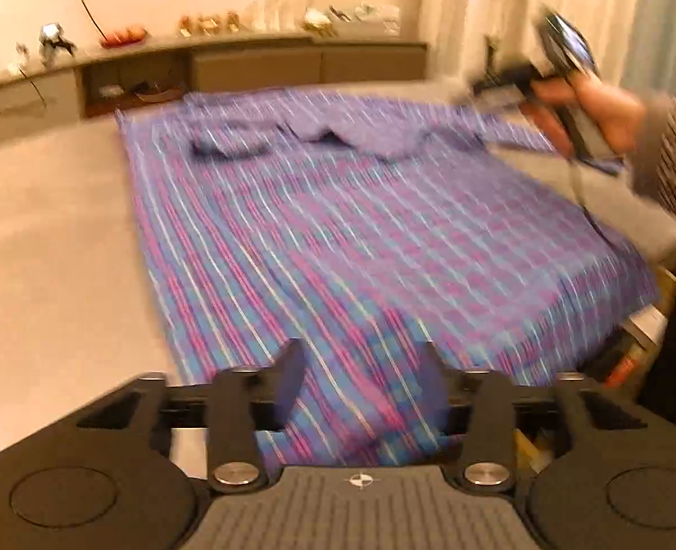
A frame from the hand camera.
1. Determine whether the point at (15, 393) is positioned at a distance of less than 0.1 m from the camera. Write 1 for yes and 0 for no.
0
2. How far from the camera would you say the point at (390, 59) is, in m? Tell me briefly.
The depth of the point at (390, 59) is 1.91 m.
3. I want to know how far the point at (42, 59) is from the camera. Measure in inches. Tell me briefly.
The depth of the point at (42, 59) is 52 in.
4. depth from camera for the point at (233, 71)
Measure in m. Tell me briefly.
The distance from the camera to the point at (233, 71) is 1.63 m.
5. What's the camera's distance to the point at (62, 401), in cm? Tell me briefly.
From the viewpoint of this photo, the point at (62, 401) is 19 cm away.
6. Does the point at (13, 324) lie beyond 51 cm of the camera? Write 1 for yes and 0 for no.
0
